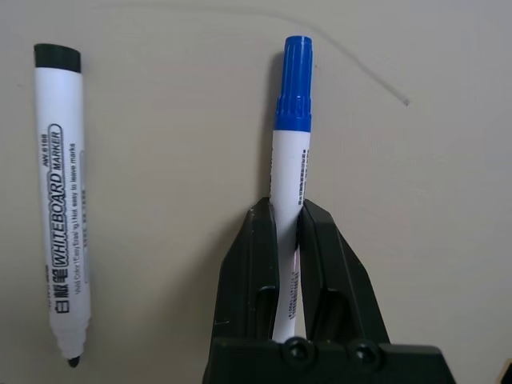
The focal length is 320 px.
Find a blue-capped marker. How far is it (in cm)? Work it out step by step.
Pixel: (294, 89)
Opposite edges: (271, 187), (304, 190)
Apparent span = √((304 − 271)² + (190 − 187)²) = 33 px
Physical span ≈ 1.2 cm
Distance from the camera = focal length × physical span ÷ apparent span = 320 × 1.2 ÷ 33 = 11.6 cm
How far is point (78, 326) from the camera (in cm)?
12.2
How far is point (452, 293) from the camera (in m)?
0.147
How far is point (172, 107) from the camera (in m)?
0.120
